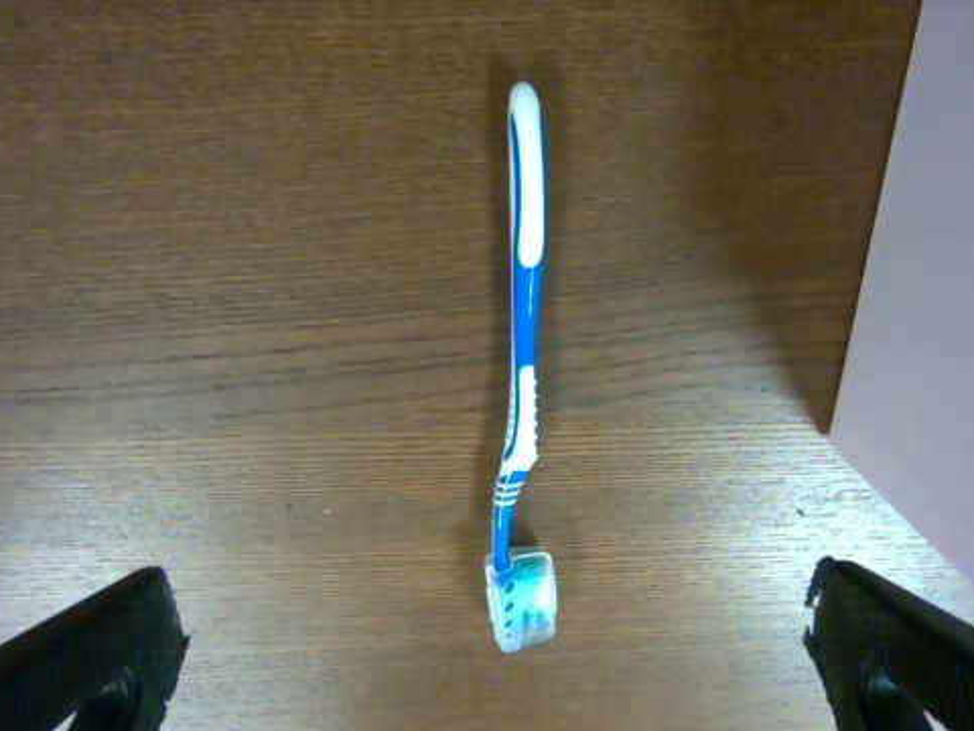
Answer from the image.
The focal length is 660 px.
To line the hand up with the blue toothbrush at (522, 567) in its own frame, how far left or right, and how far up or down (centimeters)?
right: 0.7 centimetres, down: 9.4 centimetres
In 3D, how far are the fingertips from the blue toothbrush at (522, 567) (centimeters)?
roughly 14.2 centimetres
